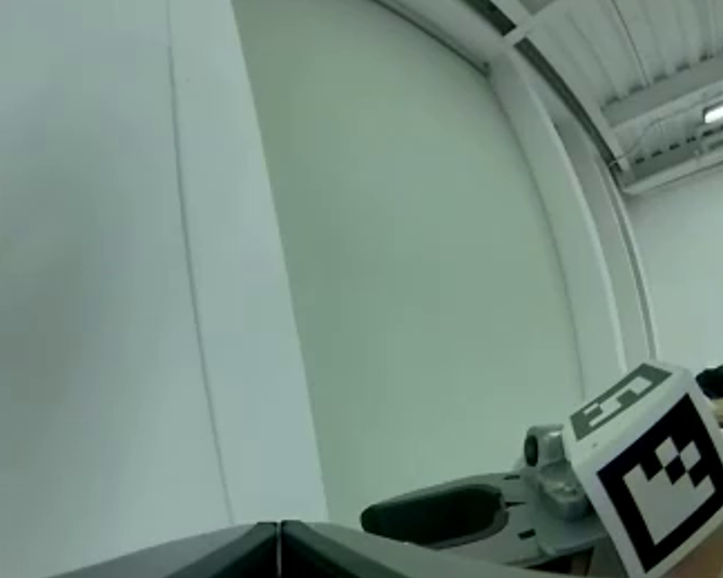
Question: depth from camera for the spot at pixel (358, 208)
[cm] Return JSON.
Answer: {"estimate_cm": 67.5}

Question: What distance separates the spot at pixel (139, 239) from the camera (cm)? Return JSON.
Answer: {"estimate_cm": 23.7}

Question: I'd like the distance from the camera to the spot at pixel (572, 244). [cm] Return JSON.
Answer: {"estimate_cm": 156.1}

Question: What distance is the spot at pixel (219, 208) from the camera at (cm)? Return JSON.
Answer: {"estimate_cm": 29.4}

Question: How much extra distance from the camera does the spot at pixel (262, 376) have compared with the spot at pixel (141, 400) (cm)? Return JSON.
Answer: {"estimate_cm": 7.0}

